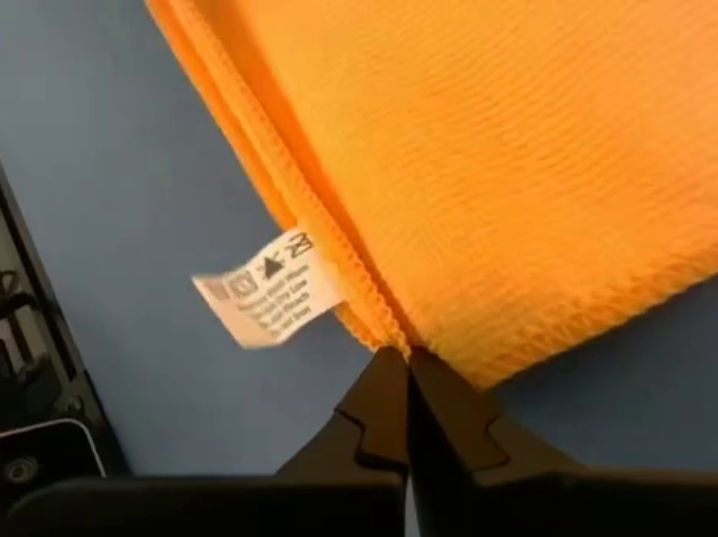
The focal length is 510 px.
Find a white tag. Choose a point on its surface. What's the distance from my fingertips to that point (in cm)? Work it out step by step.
Where the fingertips would meet: at (398, 371), depth ≈ 10.9 cm
White tag: at (263, 286), depth ≈ 11.9 cm
Forward = object depth - fingertip depth = 11.9 - 10.9 = 1.0 cm
Right of the fingertips ≈ -3.1 cm
Down from the fingertips ≈ -1.8 cm
Total distance = √(forward² + right² + down²) = √(1.0² + (-3.1)² + (-1.8)²) = 3.7 cm
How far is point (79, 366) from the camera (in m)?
0.192
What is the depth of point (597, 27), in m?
0.093
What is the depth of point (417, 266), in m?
0.111
